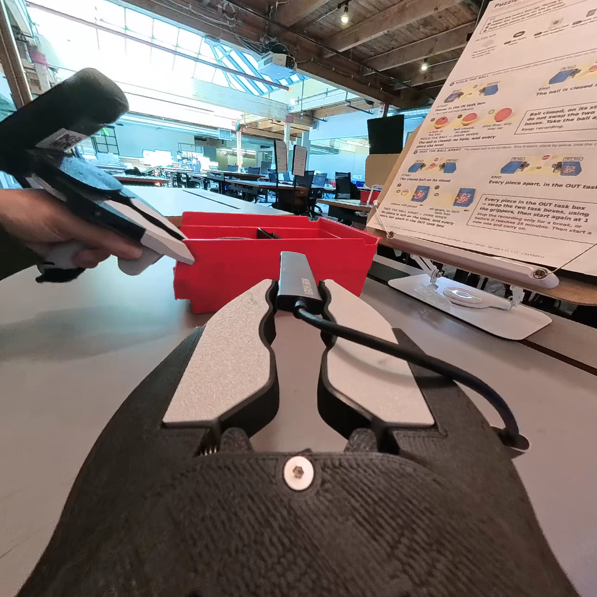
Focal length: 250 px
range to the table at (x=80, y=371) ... 22.7 cm
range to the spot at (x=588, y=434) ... 21.3 cm
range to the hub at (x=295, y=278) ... 13.3 cm
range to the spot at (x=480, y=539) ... 4.2 cm
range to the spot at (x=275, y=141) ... 266.4 cm
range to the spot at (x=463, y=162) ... 36.8 cm
